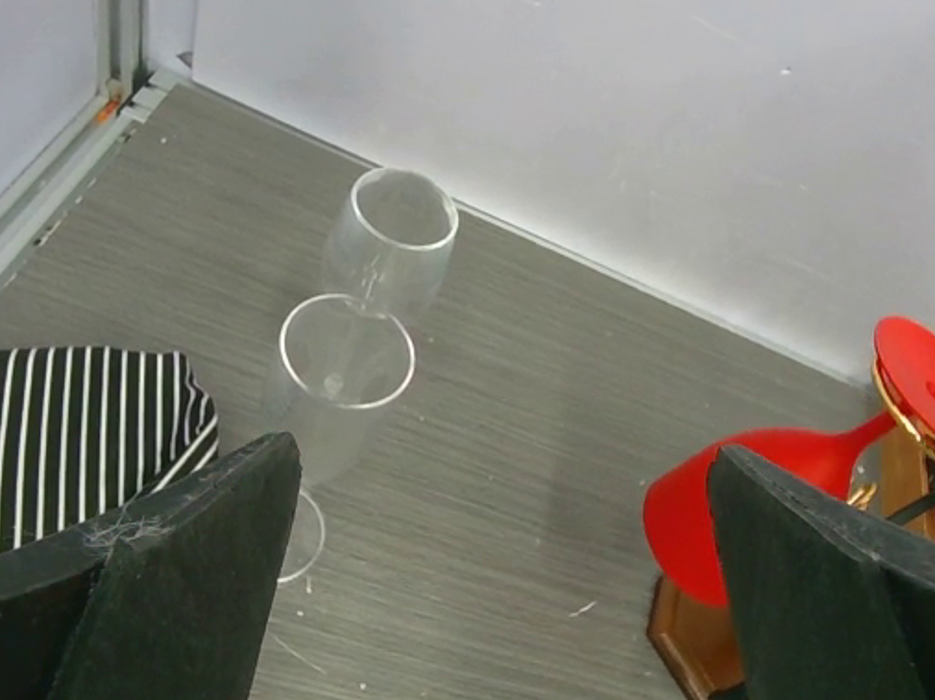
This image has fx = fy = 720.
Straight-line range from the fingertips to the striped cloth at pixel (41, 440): 34.9 centimetres.
